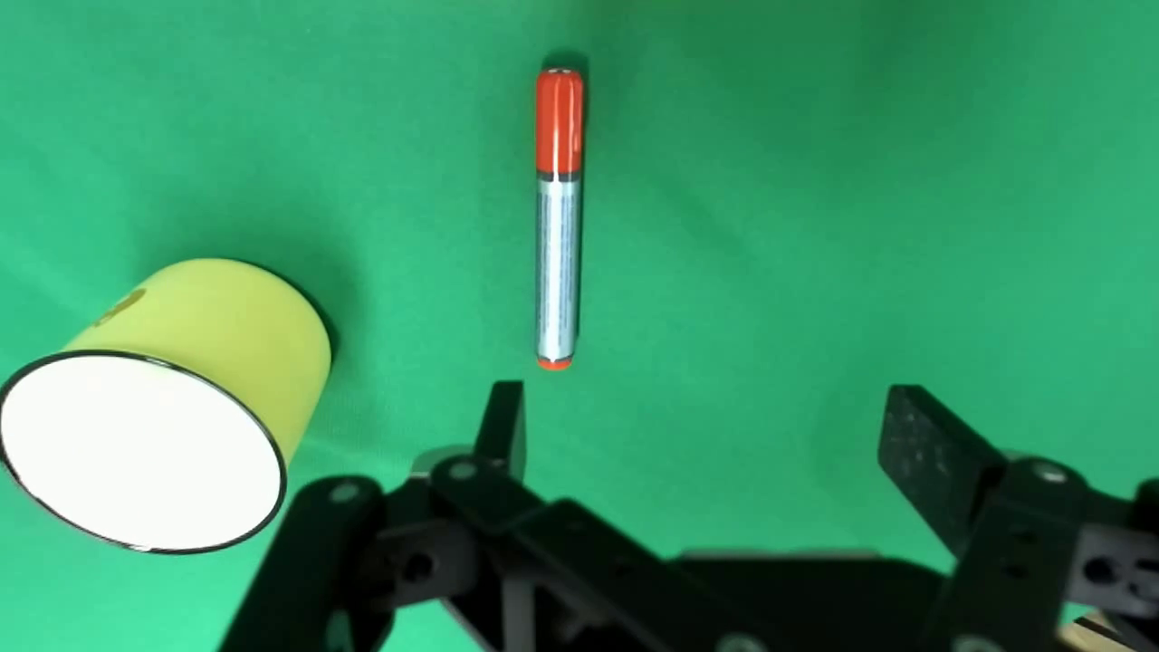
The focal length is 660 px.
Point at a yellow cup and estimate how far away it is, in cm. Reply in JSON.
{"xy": [155, 419], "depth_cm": 22.9}
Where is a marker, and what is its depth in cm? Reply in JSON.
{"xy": [561, 82], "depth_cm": 23.8}
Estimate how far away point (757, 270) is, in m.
0.300
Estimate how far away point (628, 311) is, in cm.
30.9
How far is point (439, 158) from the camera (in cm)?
26.7
